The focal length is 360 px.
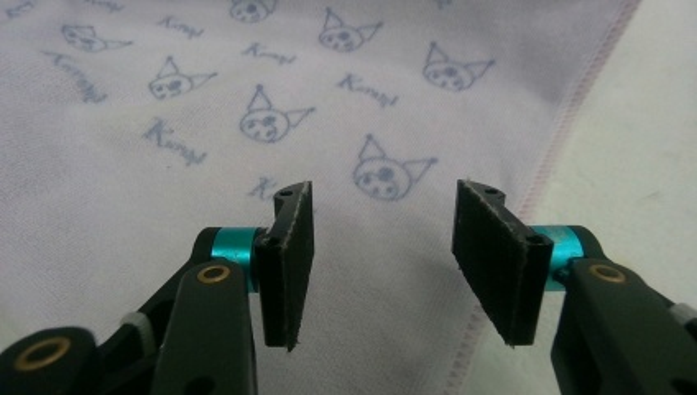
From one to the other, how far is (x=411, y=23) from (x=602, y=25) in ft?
0.308

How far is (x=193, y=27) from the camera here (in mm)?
172

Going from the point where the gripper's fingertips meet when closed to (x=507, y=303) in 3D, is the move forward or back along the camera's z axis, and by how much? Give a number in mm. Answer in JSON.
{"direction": "back", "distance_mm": 41}

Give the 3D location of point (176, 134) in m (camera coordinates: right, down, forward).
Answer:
(-0.064, -0.024, 0.133)

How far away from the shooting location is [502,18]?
163 millimetres

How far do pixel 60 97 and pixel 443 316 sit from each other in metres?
0.174

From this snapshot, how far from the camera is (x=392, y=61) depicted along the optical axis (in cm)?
14.6

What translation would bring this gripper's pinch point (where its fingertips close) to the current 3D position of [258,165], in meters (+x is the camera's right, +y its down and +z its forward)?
(-0.039, -0.017, 0.008)

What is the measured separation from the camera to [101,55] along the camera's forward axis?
168 mm

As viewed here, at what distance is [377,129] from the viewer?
0.407ft

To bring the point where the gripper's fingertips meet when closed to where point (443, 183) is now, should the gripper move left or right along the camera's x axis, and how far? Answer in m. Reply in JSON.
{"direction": "right", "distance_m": 0.021}

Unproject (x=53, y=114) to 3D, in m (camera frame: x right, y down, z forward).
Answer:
(-0.118, -0.033, 0.142)

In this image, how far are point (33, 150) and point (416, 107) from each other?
14.0 cm

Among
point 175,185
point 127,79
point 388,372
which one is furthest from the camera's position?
point 127,79

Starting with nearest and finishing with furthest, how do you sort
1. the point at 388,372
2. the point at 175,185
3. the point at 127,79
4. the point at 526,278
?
the point at 526,278 < the point at 388,372 < the point at 175,185 < the point at 127,79

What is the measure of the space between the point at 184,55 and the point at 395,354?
0.154 m

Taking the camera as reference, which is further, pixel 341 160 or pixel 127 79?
pixel 127 79

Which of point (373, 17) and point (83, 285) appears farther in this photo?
point (373, 17)

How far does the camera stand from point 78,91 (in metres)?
0.154

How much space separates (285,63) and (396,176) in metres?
0.073

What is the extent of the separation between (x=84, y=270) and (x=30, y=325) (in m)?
0.017

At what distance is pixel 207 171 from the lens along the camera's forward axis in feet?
0.397

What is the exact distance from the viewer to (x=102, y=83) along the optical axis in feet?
0.516

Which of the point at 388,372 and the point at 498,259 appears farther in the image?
the point at 388,372

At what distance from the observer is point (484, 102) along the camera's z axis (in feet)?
0.456

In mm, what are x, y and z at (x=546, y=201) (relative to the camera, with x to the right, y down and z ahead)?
(68, 2, 122)

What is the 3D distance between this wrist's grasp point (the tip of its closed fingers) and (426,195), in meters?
0.018
